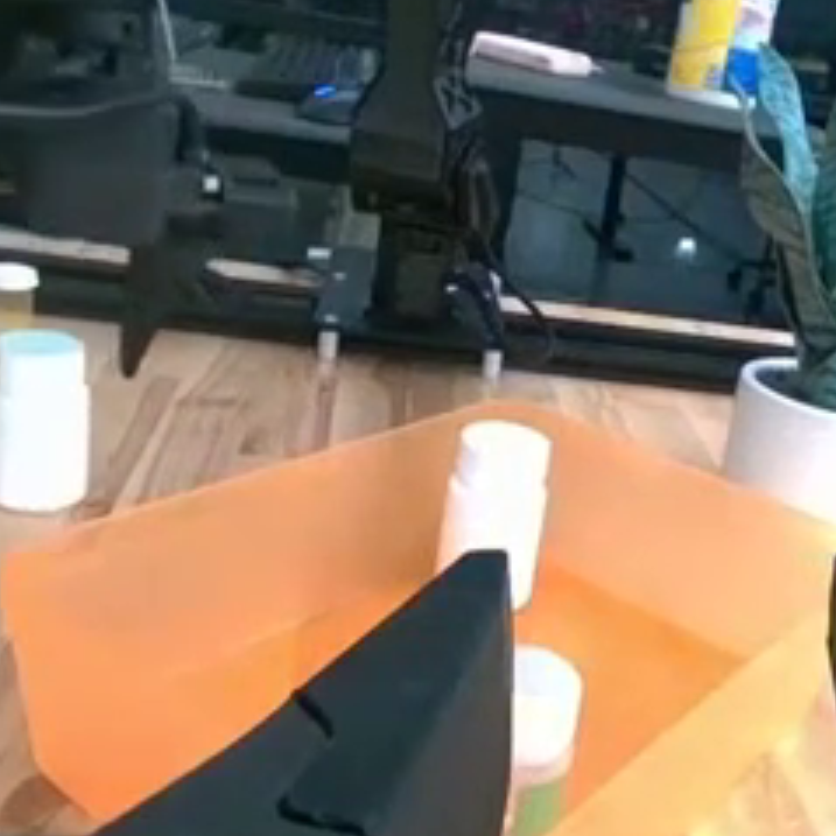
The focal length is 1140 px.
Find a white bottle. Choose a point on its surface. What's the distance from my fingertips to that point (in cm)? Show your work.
Where the fingertips would meet: pixel (686, 593), depth ≈ 10.9 cm
White bottle: pixel (36, 379), depth ≈ 45.5 cm
Forward = object depth − fingertip depth = 45.5 − 10.9 = 34.6 cm
Right of the fingertips ≈ -22.8 cm
Down from the fingertips ≈ -2.7 cm
Total distance = √(forward² + right² + down²) = √(34.6² + (-22.8)² + (-2.7)²) = 41.5 cm
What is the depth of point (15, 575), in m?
0.315
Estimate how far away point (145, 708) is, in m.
0.283
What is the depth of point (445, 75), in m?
0.642
